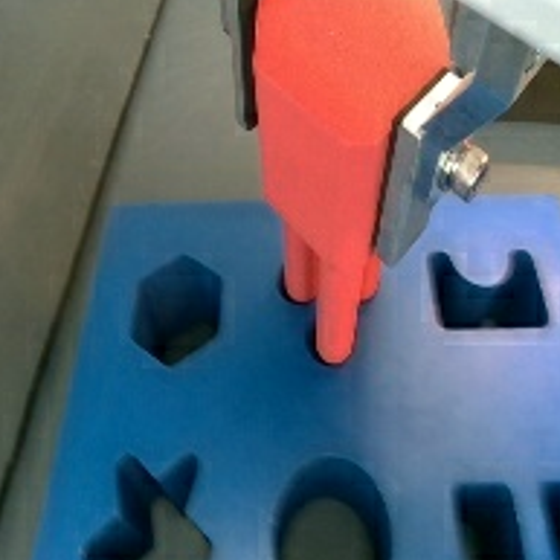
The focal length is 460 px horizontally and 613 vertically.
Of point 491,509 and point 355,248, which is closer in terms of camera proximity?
point 355,248

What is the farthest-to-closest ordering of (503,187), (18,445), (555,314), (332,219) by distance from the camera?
(503,187), (18,445), (555,314), (332,219)

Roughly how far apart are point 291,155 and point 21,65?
22.2 centimetres

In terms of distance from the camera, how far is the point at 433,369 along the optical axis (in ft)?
0.620

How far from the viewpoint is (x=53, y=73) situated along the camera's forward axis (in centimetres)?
28.9

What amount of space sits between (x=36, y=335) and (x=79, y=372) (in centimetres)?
6.8

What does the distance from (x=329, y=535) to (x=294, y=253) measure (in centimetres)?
9.7

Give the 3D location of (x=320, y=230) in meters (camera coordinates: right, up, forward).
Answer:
(0.013, 0.012, 0.143)

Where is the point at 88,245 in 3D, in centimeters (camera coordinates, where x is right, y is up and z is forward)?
(-11.8, 1.6, 28.4)

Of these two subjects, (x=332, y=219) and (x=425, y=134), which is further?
(x=332, y=219)

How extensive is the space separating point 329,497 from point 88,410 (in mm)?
108

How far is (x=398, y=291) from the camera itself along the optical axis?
20.5 cm

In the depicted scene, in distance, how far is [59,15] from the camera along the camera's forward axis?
30.1 centimetres

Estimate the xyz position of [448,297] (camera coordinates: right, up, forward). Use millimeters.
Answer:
(83, -6, 221)

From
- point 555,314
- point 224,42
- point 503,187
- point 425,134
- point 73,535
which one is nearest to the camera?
point 425,134

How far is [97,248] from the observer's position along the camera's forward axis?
0.926 feet

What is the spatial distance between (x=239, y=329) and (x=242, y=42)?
94mm

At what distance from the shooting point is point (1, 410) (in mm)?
227

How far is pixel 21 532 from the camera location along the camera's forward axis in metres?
0.216

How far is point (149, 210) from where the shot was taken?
0.232m

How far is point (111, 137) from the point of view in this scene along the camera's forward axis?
12.53 inches

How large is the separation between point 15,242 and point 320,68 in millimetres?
201

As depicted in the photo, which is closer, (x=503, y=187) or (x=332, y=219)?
(x=332, y=219)
